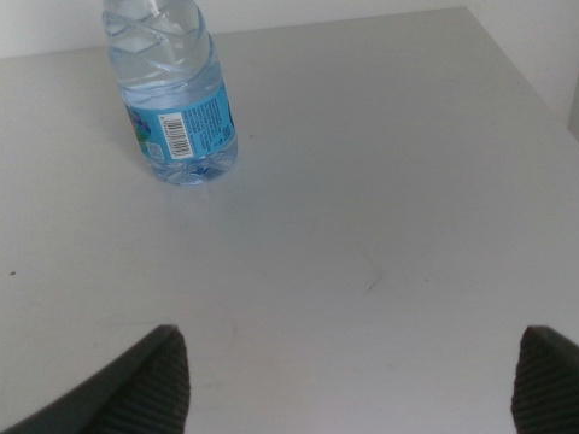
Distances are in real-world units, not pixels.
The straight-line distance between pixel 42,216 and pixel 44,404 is 15.6 centimeters.
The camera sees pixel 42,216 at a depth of 37.6 centimeters.
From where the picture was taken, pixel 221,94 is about 36.7 centimeters away.
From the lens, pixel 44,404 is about 25.7 centimeters away.
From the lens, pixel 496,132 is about 40.0 centimeters away.
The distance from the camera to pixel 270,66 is 53.3 centimeters.
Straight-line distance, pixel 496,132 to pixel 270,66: 23.3 centimeters.
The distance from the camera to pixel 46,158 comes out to 43.6 centimeters.
